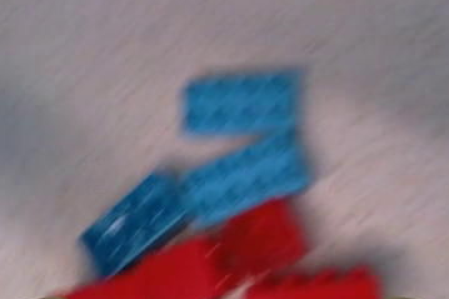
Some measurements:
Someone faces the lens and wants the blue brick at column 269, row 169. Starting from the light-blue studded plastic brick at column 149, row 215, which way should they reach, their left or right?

left

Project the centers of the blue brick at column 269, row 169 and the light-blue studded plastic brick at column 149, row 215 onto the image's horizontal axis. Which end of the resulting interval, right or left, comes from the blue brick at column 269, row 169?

right

